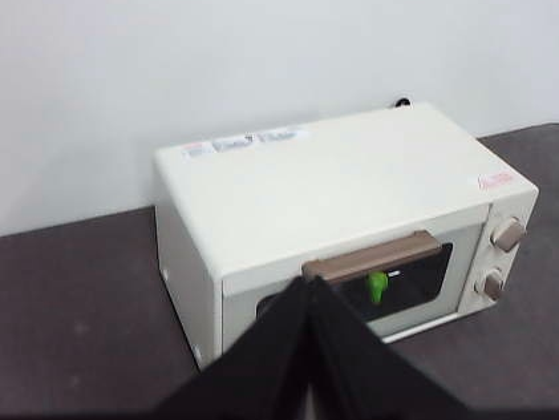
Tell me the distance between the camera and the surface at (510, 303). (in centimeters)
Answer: Estimated at 77.1 cm.
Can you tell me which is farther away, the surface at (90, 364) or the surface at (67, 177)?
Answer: The surface at (67, 177).
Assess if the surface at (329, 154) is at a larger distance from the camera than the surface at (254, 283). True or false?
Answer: true
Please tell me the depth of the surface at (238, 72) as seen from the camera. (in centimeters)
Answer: About 83.1 cm.
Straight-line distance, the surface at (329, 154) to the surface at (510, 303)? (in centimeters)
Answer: They're about 32.5 cm apart.
